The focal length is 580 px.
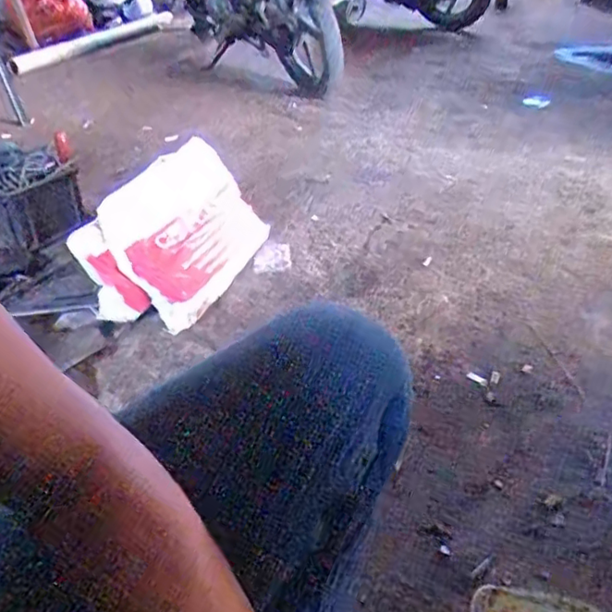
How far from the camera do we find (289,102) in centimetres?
245.1

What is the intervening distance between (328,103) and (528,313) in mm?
1602

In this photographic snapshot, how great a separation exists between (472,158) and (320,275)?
94.7 cm

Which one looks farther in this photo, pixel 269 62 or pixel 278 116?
pixel 269 62

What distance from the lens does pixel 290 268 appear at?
1.443 meters

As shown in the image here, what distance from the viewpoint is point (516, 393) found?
1.042 m

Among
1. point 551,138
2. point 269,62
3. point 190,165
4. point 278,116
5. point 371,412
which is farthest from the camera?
point 269,62

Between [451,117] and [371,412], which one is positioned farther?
[451,117]

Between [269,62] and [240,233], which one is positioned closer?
[240,233]

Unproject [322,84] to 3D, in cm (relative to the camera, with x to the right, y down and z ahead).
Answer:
(7.1, -97.3, 255.4)

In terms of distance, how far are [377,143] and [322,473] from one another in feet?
4.277

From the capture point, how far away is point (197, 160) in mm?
1510

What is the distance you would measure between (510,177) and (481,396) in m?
1.075

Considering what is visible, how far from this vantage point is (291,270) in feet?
4.708

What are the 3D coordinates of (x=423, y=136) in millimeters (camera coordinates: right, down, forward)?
(392, -564, 1931)

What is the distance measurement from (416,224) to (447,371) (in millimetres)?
575

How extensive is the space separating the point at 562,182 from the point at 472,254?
1.726 ft

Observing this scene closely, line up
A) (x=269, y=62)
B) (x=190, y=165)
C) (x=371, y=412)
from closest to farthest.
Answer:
(x=371, y=412)
(x=190, y=165)
(x=269, y=62)

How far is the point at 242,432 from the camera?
47.07 inches

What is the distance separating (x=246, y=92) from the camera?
252.5 cm

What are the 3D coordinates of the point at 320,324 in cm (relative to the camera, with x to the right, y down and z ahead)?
(3.2, 4.2, 128.4)

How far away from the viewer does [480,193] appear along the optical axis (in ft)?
5.794

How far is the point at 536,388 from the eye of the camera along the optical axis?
1.041 m
